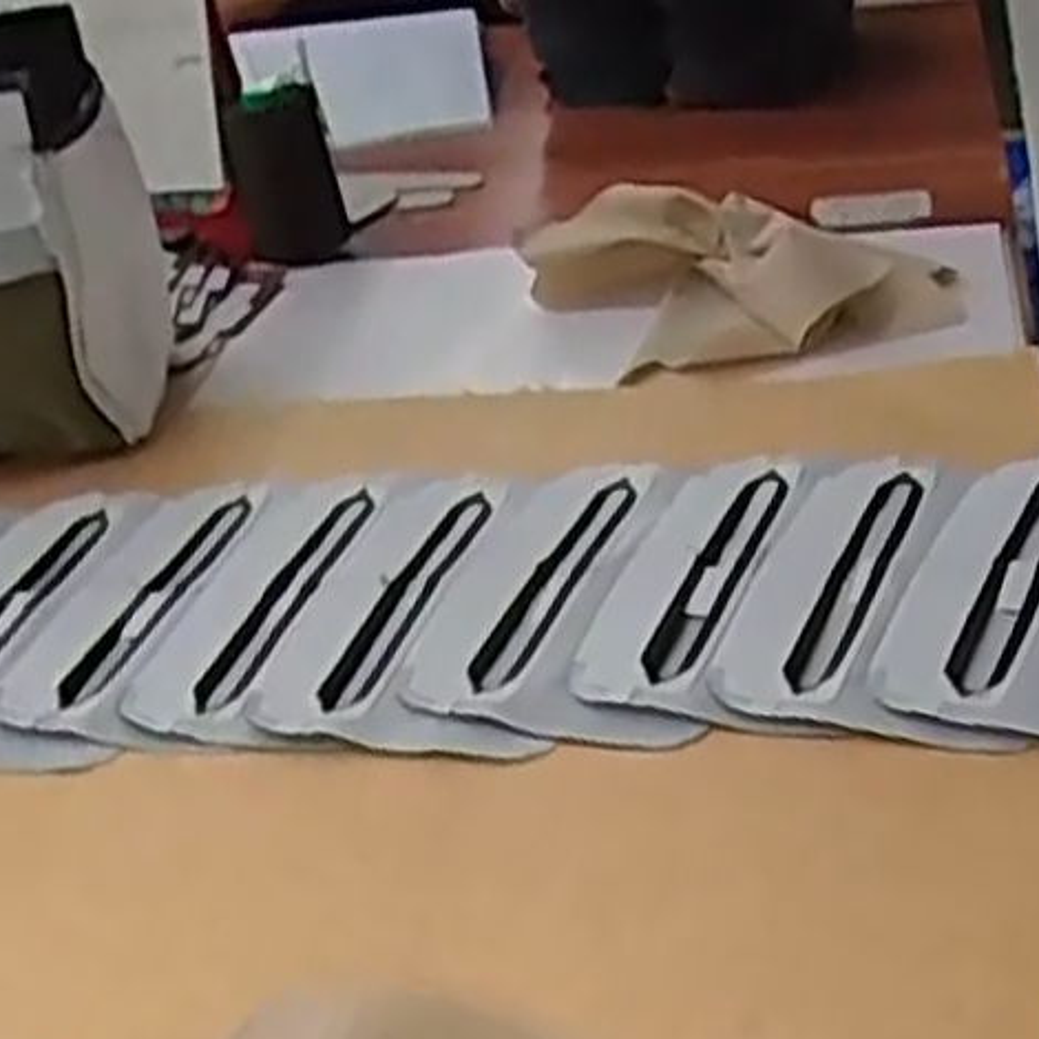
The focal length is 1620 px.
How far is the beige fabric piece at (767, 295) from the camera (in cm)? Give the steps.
Opposite edges: (548, 309), (922, 257)
Actual size ≈ 21.2 cm
Size in pixels = sqrt((922 - 548)^2 + (309 - 257)^2) = 378 px
Depth = focal length * actual size / size in pixels = 1620 * 21.2 / 378 = 90.9 cm
